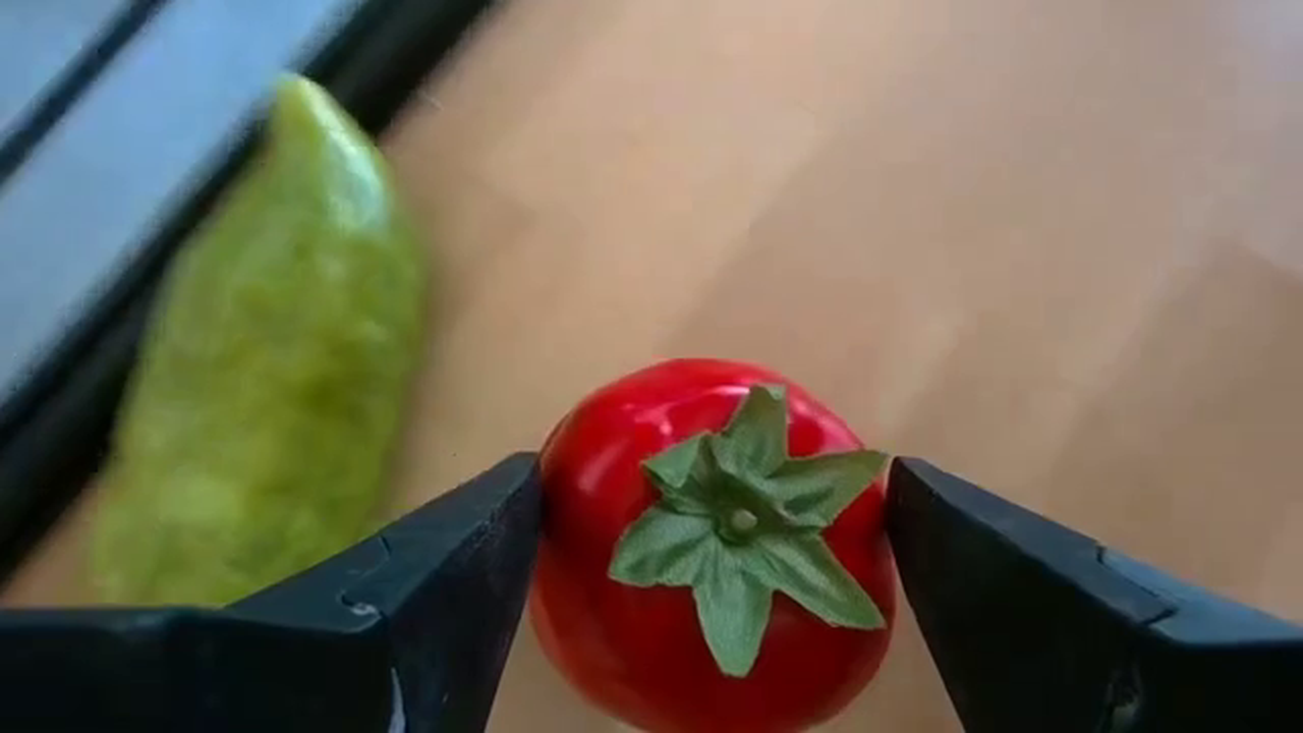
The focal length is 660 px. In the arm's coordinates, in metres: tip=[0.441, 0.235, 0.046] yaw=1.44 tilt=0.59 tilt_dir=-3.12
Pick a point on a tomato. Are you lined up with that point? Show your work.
Tomato: at (705, 540)
Going straight down, the gripper lands at: (717, 487)
Offset right in the image ≈ -0.002 m
Offset up in the image ≈ -0.008 m
Image right, in the arm's axes = (cos(yaw), sin(yaw)) = (cos(1.44), sin(1.44)) = (0.130, 0.991)
Image up, in the arm's axes = (-sin(yaw), cos(yaw)) = (-0.991, 0.130)
Move = offset right * image right + offset up * image up = -0.002 * (0.130, 0.991) + (-0.008) * (-0.991, 0.130) = (0.008, -0.003) m
New position = tip + move = (0.441, 0.235) + (0.008, -0.003) = (0.449, 0.232) m
Distance to move = sqrt(0.008^2 + (-0.003)^2) = 0.009 m
Lined up (within 0.02 m)? 0.009 < 0.02, so yes
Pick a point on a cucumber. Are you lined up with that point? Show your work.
Cucumber: at (245, 367)
Going straight down, the gripper lands at: (717, 487)
Offset right in the image ≈ -0.099 m
Offset up in the image ≈ 0.026 m
Image right, in the arm's axes = (cos(yaw), sin(yaw)) = (cos(1.44), sin(1.44)) = (0.130, 0.991)
Image up, in the arm's axes = (-sin(yaw), cos(yaw)) = (-0.991, 0.130)
Move = offset right * image right + offset up * image up = -0.099 * (0.130, 0.991) + 0.026 * (-0.991, 0.130) = (-0.039, -0.095) m
New position = tip + move = (0.441, 0.235) + (-0.039, -0.095) = (0.402, 0.140) m
Distance to move = sqrt((-0.039)^2 + (-0.095)^2) = 0.103 m
Lined up (within 0.02 m)? 0.103 >= 0.02, so no
